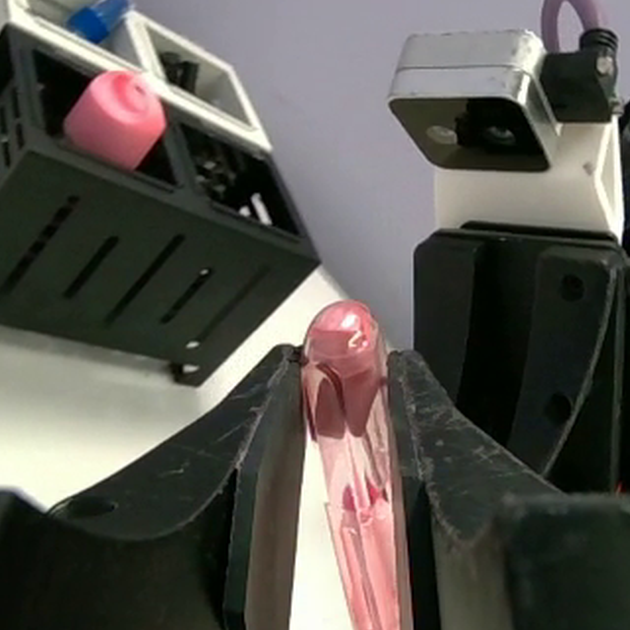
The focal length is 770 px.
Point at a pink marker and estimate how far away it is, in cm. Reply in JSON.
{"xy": [115, 121], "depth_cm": 38.0}
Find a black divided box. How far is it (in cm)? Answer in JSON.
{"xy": [166, 258], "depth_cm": 41.8}
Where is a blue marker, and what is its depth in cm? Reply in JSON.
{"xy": [91, 22], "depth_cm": 48.9}
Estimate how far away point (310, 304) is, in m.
0.719
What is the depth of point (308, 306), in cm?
71.5
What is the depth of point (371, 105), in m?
0.807
